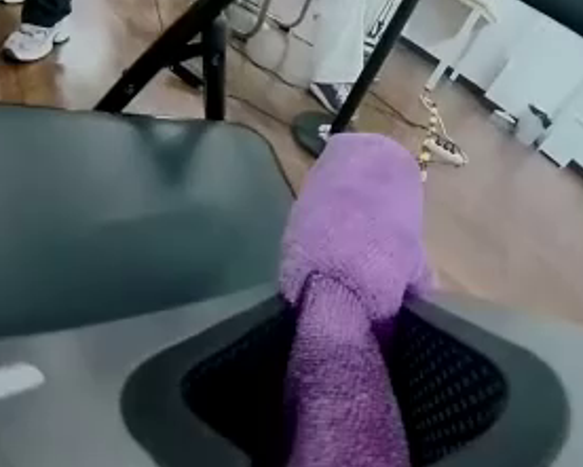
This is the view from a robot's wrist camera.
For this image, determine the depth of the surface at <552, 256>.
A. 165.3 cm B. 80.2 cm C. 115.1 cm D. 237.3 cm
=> C
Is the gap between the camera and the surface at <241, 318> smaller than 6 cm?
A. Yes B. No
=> B
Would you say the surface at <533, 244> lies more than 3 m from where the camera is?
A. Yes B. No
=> B
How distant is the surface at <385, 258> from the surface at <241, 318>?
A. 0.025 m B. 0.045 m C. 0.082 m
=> B
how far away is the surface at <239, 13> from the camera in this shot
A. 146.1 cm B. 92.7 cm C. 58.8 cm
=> A
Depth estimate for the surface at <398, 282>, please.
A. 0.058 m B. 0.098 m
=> B
